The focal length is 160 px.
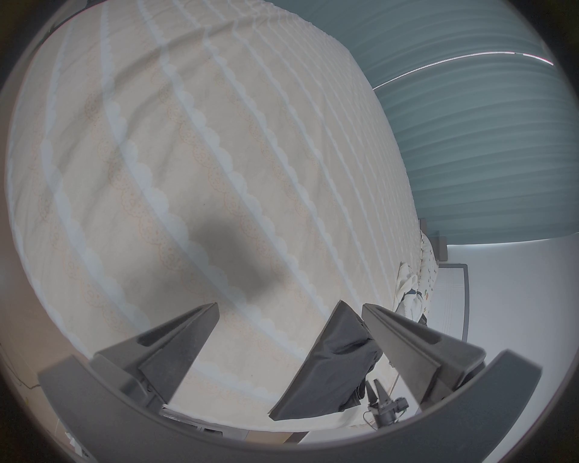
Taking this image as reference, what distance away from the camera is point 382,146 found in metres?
0.535

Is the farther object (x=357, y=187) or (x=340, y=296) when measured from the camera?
(x=357, y=187)

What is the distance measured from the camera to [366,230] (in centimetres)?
34.0

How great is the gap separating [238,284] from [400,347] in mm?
141

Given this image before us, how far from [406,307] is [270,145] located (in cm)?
68.1

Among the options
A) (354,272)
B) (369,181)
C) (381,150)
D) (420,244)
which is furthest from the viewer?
(420,244)

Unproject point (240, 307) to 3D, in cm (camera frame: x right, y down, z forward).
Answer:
(-4.9, 7.9, 14.7)

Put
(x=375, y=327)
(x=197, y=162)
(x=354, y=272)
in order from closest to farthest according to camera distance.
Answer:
(x=375, y=327)
(x=197, y=162)
(x=354, y=272)

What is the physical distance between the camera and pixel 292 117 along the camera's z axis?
21.1 cm

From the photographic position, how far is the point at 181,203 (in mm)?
118

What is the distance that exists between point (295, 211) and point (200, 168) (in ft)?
0.404

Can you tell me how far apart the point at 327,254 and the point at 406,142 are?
144.6cm

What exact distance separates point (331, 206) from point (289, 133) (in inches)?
5.17

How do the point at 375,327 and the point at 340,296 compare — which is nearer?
the point at 375,327

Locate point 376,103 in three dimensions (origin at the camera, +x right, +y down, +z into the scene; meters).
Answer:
(0.518, -0.751, 0.674)

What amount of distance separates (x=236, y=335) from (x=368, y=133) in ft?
2.012

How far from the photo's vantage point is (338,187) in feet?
0.900

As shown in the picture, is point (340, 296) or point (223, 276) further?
point (340, 296)

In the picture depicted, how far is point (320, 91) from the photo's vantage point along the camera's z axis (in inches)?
10.69

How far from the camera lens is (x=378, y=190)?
0.423m

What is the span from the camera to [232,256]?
147 mm

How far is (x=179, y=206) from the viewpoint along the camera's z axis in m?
0.118

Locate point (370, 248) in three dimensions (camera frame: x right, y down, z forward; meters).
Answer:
(0.200, 0.042, 0.352)
